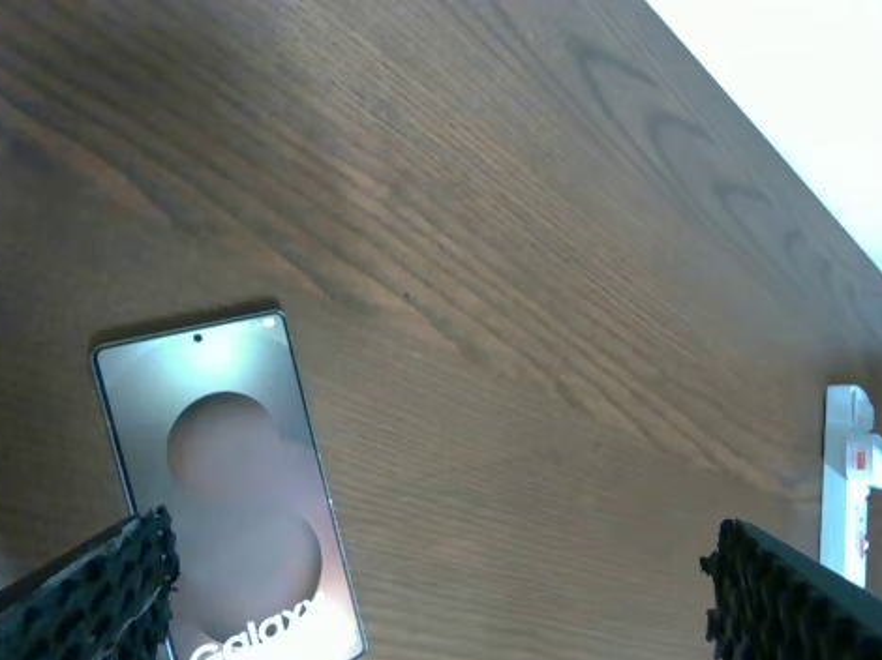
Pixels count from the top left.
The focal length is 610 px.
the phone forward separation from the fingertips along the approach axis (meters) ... 0.14
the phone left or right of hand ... left
